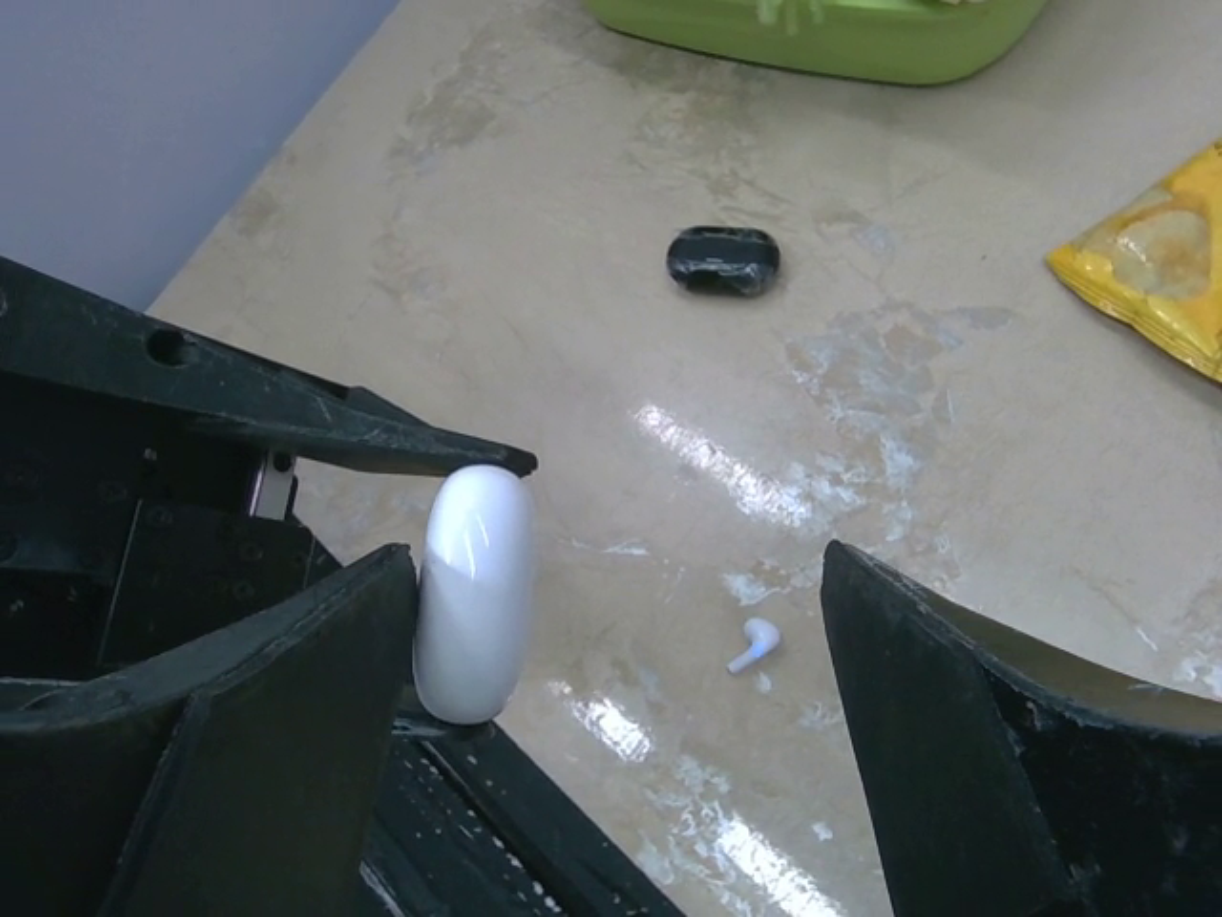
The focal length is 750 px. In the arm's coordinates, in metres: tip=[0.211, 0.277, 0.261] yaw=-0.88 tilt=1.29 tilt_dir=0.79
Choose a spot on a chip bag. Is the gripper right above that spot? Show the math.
Chip bag: pixel (1148, 266)
Going straight down, the gripper lands at: (793, 691)
Error right in the image ≈ 0.187 m
Error up in the image ≈ 0.182 m
Image right, in the arm's axes = (cos(yaw), sin(yaw)) = (cos(-0.88), sin(-0.88)) = (0.637, -0.771)
Image up, in the arm's axes = (-sin(yaw), cos(yaw)) = (0.771, 0.637)
Move = error right × image right + error up × image up = 0.187 × (0.637, -0.771) + 0.182 × (0.771, 0.637) = (0.259, -0.028) m
Goal = tip + move = (0.211, 0.277) + (0.259, -0.028) = (0.470, 0.249) m
Length of the move = √(0.259² + (-0.028)²) = 0.261 m
Lined up (within 0.02 m)? 0.261 ≥ 0.02, so no
